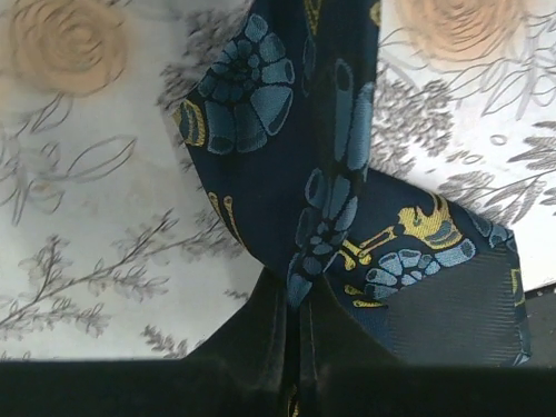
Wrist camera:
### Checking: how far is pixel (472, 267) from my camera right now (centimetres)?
~16.1 centimetres

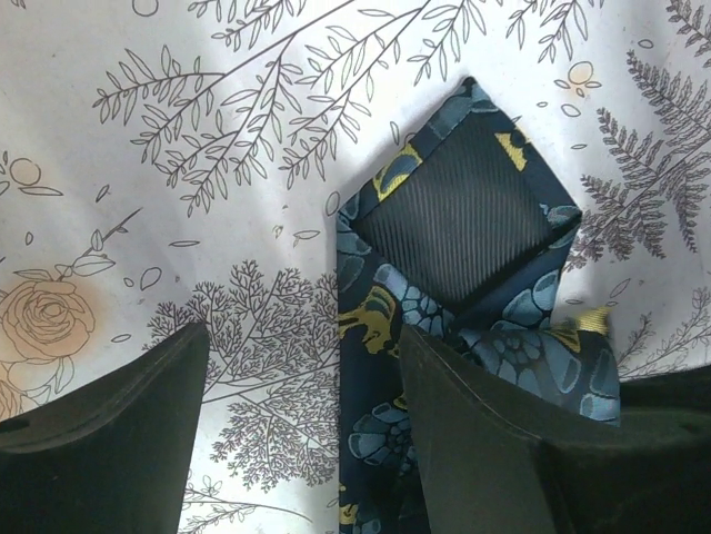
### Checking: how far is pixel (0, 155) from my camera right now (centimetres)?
~11.9 centimetres

